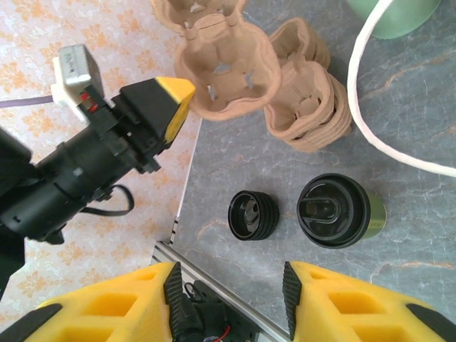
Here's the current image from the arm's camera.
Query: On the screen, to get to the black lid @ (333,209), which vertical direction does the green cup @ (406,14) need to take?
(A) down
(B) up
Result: (A)
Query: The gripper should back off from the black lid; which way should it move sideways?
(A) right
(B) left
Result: (B)
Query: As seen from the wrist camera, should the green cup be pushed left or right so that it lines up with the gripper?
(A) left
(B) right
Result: (A)
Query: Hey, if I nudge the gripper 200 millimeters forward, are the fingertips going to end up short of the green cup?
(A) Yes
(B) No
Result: (A)
